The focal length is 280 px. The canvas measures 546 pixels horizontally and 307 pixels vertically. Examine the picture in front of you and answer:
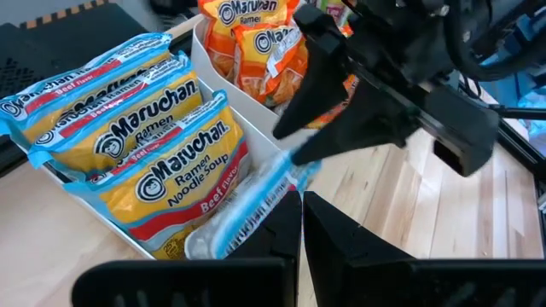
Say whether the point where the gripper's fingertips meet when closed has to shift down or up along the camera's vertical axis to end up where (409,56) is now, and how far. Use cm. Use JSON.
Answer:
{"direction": "up", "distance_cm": 8.0}

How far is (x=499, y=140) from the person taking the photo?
2.424 feet

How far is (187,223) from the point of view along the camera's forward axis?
0.227 m

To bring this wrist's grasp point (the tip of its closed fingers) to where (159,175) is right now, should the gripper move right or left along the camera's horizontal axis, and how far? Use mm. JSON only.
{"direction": "left", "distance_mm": 97}

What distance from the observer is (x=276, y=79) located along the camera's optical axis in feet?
1.006

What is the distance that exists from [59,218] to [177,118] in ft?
0.423

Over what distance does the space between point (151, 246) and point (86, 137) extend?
93mm

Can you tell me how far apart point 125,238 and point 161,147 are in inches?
3.07

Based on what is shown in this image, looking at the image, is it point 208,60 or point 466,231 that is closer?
point 208,60

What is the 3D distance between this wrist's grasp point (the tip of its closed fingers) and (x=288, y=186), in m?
0.108

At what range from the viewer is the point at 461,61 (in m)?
0.164

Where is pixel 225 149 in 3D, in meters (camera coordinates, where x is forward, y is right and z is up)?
(0.252, -0.045, 0.006)

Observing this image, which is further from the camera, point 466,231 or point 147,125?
point 466,231

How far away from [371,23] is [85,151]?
0.664 feet

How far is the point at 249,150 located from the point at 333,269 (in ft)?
0.738

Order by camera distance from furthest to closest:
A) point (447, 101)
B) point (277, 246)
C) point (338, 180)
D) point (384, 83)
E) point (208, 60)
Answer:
point (338, 180), point (208, 60), point (384, 83), point (447, 101), point (277, 246)

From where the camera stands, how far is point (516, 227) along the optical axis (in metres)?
0.581

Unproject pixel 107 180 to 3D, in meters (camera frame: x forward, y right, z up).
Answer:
(0.182, -0.111, -0.016)

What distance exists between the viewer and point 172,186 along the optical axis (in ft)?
0.704

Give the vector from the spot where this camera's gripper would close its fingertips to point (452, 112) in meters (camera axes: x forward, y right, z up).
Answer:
(0.037, 0.085, 0.043)

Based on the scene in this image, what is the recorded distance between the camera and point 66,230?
228 mm

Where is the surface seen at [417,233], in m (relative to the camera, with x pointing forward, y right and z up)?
(0.431, 0.223, -0.120)

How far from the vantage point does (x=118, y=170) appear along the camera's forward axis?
188 mm

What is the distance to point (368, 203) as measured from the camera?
0.409m

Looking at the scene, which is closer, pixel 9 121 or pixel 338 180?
pixel 9 121

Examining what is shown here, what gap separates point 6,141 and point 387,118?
293mm

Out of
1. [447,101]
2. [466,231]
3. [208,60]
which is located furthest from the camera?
[466,231]
